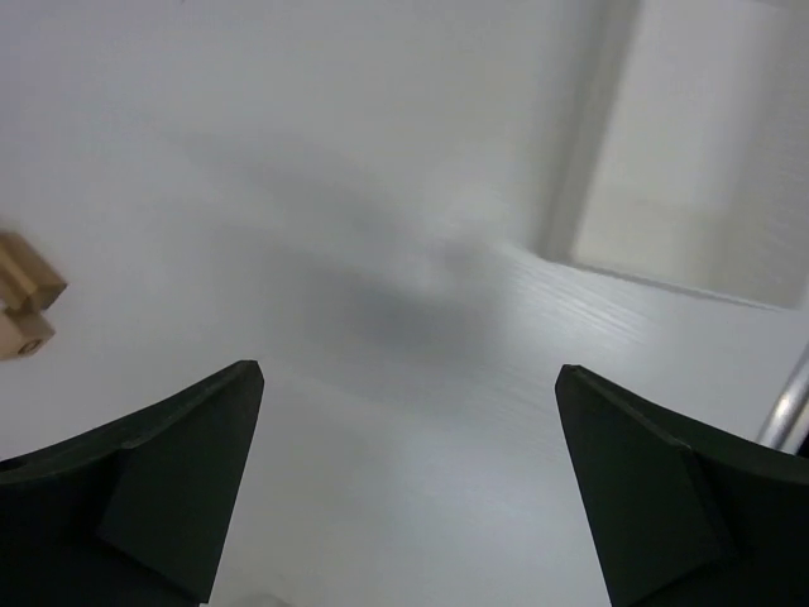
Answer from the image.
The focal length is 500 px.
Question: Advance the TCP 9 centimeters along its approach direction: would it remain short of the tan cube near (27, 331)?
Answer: Yes

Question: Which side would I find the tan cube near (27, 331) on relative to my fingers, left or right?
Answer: For the tan cube near (27, 331), it's left.

